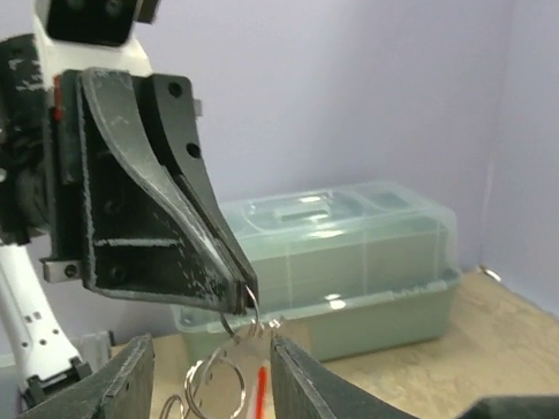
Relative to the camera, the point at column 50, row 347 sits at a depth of 20 inches.
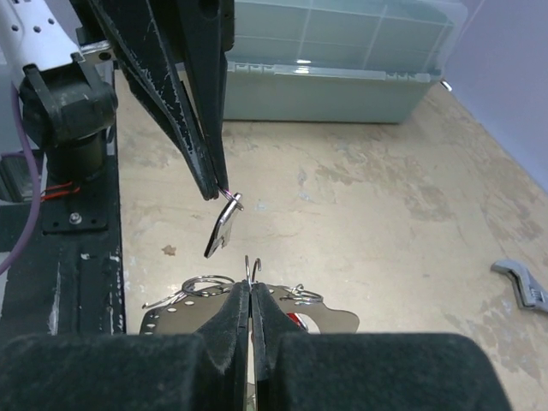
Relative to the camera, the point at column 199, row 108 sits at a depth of 6 inches.
